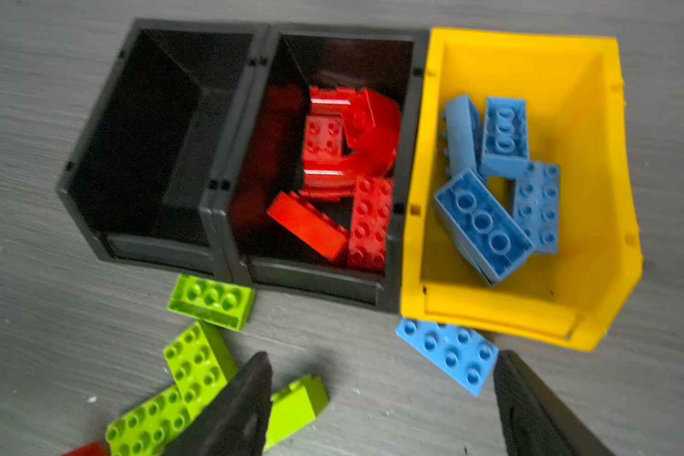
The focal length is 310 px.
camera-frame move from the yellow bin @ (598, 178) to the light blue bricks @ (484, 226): 0.06 m to the left, 0.03 m down and 0.02 m forward
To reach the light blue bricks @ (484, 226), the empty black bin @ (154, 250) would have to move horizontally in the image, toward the right.
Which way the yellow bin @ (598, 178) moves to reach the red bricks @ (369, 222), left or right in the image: left.
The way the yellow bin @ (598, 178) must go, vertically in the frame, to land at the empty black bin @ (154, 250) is down.
